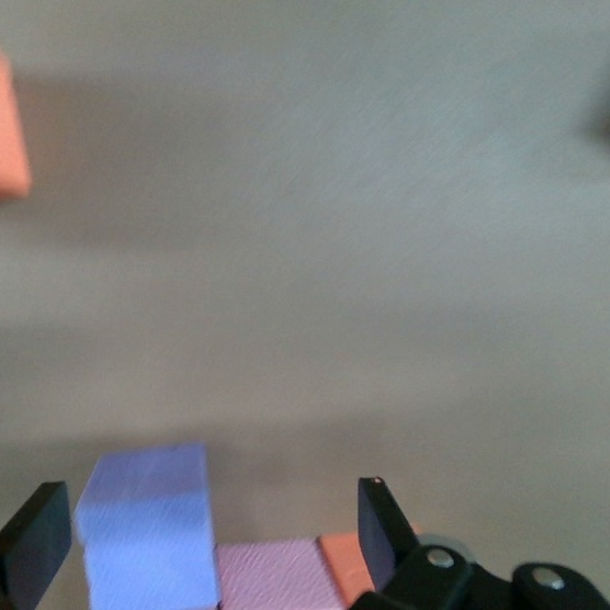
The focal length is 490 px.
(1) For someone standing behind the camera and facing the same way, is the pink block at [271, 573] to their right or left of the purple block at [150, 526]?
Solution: Right.
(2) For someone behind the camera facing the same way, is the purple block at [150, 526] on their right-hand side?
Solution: No.
